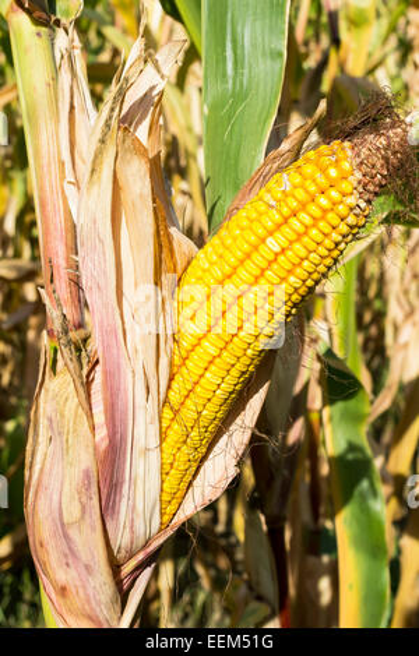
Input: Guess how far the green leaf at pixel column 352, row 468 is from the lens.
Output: About 65.7 cm.
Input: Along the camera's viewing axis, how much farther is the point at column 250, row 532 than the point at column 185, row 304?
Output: Roughly 18.6 cm.
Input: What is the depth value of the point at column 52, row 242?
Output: Roughly 48.0 cm.
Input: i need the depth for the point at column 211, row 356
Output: That's 46.6 cm.
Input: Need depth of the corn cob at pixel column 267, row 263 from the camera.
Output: 45.0 cm, roughly.
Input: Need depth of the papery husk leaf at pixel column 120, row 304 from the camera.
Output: Roughly 46.7 cm.
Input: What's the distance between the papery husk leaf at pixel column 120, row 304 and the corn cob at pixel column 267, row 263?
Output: The distance is about 6.7 cm.
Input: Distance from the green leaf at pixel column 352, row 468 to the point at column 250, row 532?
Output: Just about 7.3 cm.
